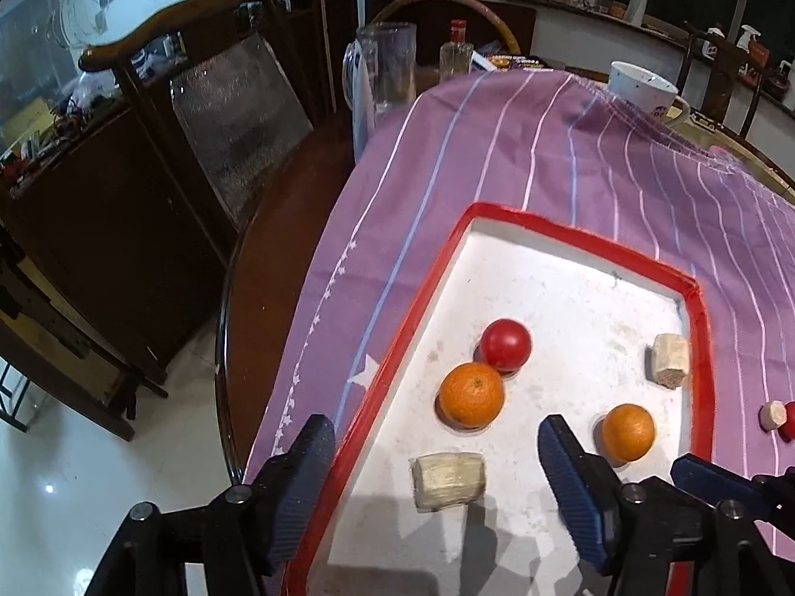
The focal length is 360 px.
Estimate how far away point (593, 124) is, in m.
0.370
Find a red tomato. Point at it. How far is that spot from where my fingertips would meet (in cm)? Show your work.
Where the fingertips would meet: at (436, 418), depth ≈ 13.1 cm
Red tomato: at (505, 339), depth ≈ 20.6 cm
Forward = object depth - fingertip depth = 20.6 - 13.1 = 7.5 cm
Right of the fingertips ≈ 4.0 cm
Down from the fingertips ≈ -2.6 cm
Total distance = √(forward² + right² + down²) = √(7.5² + 4.0² + (-2.6)²) = 8.9 cm
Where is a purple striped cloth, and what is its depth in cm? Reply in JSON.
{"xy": [561, 141], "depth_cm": 34.4}
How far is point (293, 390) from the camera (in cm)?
22.2
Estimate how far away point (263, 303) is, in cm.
28.5
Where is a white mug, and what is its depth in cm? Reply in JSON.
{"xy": [633, 83], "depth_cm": 33.7}
